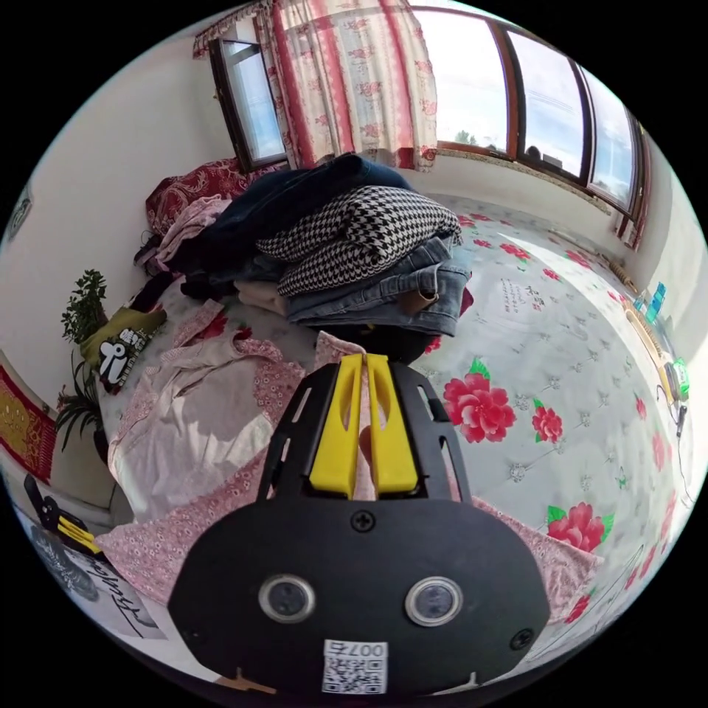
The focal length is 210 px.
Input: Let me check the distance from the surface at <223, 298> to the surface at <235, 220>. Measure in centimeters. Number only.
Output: 44.7
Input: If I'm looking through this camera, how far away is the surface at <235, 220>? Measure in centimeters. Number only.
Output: 28.5
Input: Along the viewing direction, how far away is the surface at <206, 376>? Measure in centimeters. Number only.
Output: 41.8
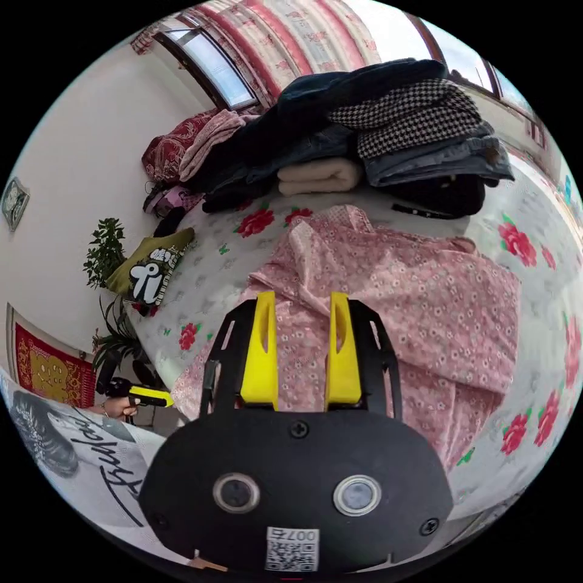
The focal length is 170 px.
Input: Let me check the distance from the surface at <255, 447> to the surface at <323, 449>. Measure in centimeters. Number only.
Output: 2.0
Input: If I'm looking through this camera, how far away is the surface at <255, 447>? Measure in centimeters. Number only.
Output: 3.9
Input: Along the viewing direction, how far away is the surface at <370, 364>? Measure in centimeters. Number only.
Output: 6.8
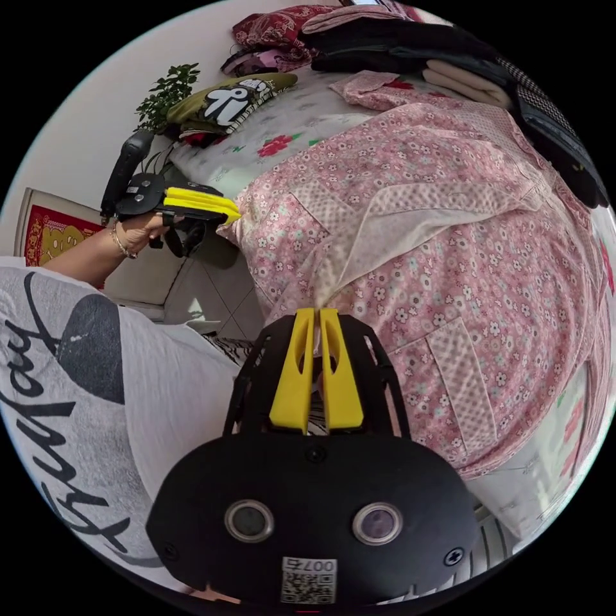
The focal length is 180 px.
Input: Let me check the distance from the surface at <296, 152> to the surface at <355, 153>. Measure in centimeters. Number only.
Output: 11.4
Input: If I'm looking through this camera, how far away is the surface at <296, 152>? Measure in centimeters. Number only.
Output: 22.8
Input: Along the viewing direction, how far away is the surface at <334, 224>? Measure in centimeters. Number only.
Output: 17.7
